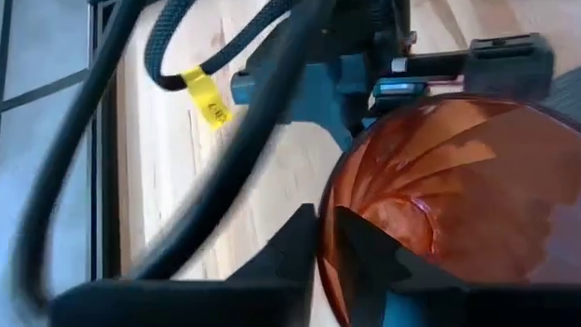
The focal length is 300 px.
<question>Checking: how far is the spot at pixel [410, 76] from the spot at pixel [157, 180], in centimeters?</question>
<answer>25 centimeters</answer>
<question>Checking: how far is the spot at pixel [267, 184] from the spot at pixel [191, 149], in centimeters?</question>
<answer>9 centimeters</answer>
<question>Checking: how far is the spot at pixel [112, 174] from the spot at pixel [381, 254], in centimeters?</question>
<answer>32 centimeters</answer>
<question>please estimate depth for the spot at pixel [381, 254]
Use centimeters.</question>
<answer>7 centimeters</answer>
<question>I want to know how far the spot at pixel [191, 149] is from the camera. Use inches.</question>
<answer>12 inches</answer>
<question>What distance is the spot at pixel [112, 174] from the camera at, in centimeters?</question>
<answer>31 centimeters</answer>
